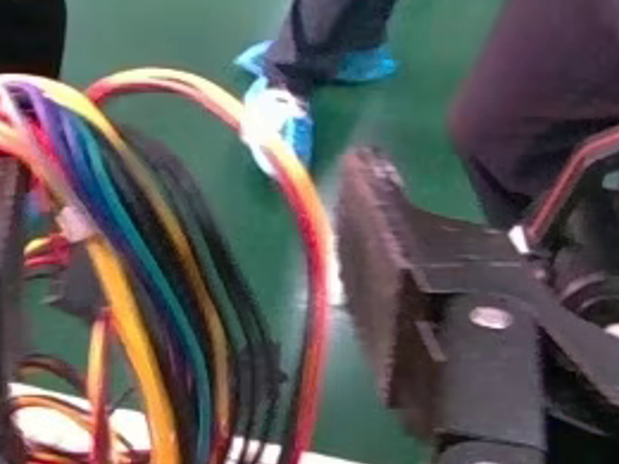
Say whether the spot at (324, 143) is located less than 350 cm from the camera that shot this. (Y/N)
Y.
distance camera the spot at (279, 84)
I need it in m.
Approximately 1.851 m.
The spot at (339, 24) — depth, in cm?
Approximately 171.2 cm.
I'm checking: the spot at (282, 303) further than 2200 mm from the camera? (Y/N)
N.
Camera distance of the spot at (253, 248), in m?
Approximately 1.639 m.
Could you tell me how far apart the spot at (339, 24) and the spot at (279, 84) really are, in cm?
Approximately 18.8 cm.
